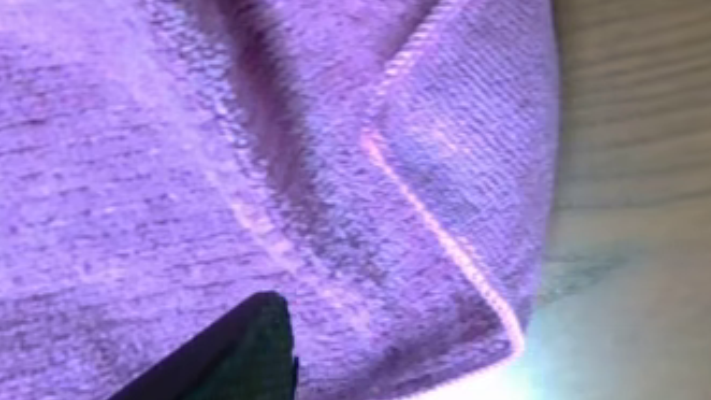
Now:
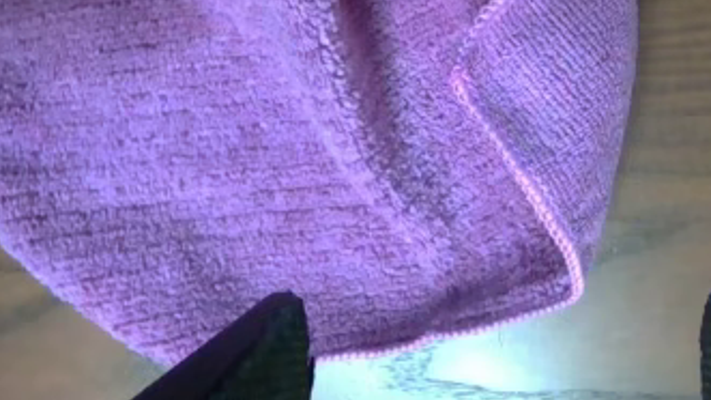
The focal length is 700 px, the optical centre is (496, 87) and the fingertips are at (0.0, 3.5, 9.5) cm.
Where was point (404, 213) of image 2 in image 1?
[330, 279]
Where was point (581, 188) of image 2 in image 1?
[510, 243]
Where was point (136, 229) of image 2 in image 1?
[39, 321]
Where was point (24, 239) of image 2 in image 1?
out of view
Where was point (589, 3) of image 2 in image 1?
[502, 48]
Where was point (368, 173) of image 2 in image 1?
[285, 242]
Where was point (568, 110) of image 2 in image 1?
[489, 163]
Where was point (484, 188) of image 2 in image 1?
[415, 241]
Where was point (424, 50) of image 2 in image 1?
[336, 104]
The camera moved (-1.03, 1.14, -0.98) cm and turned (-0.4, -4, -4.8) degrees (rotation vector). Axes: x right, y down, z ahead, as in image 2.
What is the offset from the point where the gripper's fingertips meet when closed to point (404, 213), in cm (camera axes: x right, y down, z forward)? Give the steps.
Match in image 1: (330, 279)
Lens distortion: small
With the camera's turn undone = (330, 279) rotated by (0.4, 4, 4.8) degrees = (366, 259)
Parallax in y = 259 − 213 = 46 px
Pixels from centre = 259 − 87 = 172 px
Depth = (focal length × move down − pixels from centre × move ahead) / parallax = (700 × 1.14 − 172 × (-0.98)) / 46 = (798 − (-168.56)) / 46 = 966.56 / 46 = 21.0 cm
Right of the camera = (x − centre x) × depth / focal length = (404 − 496) × 21.0 / 700 = -2.8 cm
Down from the camera = (y − centre y) × depth / focal length = (213 − 87) × 21.0 / 700 = 3.8 cm
Offset = (right, down, depth) − fingertips = (-2.8, 3.8, 21.0) − (0.0, 3.5, 9.5) = (-2.8, 0.3, 11.5) cm
Would the fingertips close on that exact spot? no
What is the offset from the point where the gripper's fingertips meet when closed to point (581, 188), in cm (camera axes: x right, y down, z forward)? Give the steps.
Match in image 1: (510, 243)
Lens distortion: small
With the camera's turn undone = (510, 243) rotated by (0.4, 4, 4.8) degrees = (546, 241)
Parallax in y = 241 − 188 = 53 px
Pixels from centre = 241 − 87 = 154 px
Depth = (focal length × move down − pixels from centre × move ahead) / parallax = (700 × 1.14 − 154 × (-0.98)) / 53 = (798 − (-150.92)) / 53 = 948.92 / 53 = 17.9 cm
Right of the camera = (x − centre x) × depth / focal length = (581 − 496) × 17.9 / 700 = 2.2 cm
Down from the camera = (y − centre y) × depth / focal length = (188 − 87) × 17.9 / 700 = 2.6 cm
Offset = (right, down, depth) − fingertips = (2.2, 2.6, 17.9) − (0.0, 3.5, 9.5) = (2.2, -0.9, 8.4) cm
Would the fingertips close on that exact spot? no
